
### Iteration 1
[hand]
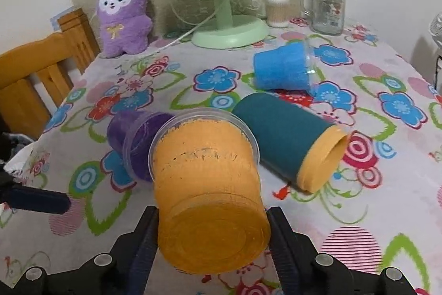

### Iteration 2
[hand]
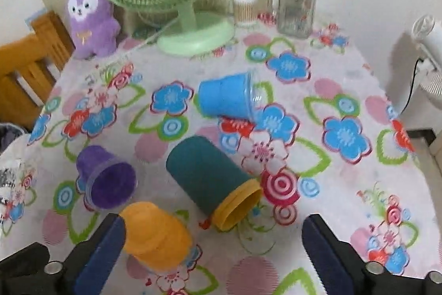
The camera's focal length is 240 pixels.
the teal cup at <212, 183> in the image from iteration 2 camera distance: 25.6 cm
